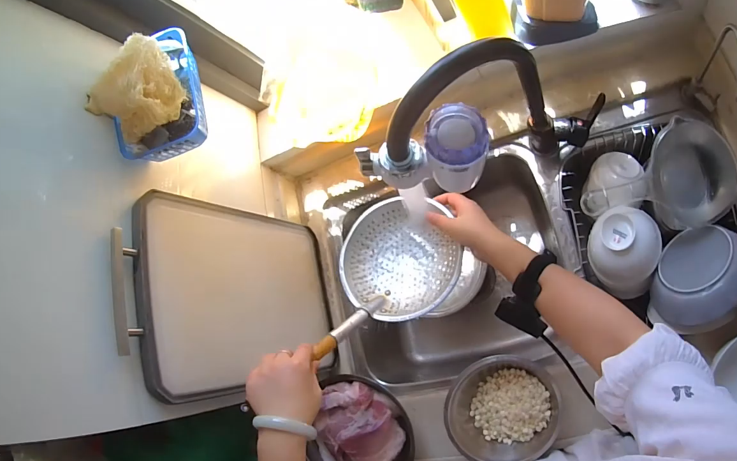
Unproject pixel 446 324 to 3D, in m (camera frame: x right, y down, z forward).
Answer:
(0.174, 0.209, 0.844)

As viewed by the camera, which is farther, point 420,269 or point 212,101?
point 212,101

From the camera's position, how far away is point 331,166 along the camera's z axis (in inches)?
28.70

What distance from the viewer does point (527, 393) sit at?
496 millimetres

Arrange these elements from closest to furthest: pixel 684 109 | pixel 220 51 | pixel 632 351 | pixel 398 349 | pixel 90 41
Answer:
pixel 632 351 < pixel 90 41 < pixel 684 109 < pixel 220 51 < pixel 398 349

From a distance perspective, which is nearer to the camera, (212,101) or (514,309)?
(514,309)

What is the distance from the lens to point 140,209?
0.422m

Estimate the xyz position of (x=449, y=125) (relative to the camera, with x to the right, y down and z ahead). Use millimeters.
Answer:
(77, -100, 356)

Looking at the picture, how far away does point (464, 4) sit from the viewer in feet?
1.465

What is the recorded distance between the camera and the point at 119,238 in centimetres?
38.3

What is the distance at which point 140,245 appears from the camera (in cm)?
40.6

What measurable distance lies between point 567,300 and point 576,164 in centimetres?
28.6

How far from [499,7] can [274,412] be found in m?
0.577

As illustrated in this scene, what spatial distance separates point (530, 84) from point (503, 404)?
437 mm

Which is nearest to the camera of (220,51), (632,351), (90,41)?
(632,351)

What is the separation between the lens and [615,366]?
11.24 inches

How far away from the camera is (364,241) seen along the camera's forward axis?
60.3 centimetres

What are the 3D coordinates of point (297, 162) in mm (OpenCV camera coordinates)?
(-134, -127, 719)

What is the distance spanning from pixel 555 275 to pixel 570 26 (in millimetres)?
367

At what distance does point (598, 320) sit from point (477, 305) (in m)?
0.509

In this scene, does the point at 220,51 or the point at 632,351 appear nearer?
the point at 632,351

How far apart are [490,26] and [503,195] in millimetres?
361

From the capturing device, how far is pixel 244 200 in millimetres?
675
